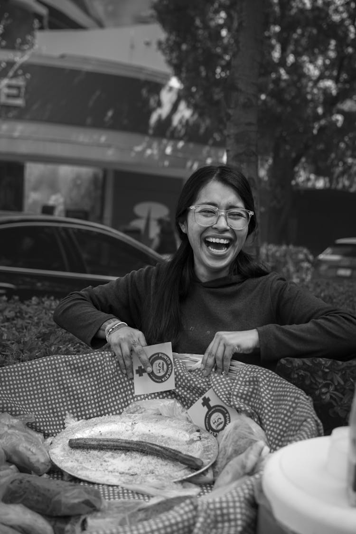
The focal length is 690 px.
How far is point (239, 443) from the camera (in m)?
2.289
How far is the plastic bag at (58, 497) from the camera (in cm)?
199.2
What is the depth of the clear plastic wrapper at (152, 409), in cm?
264.6
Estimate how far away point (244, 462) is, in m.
2.027
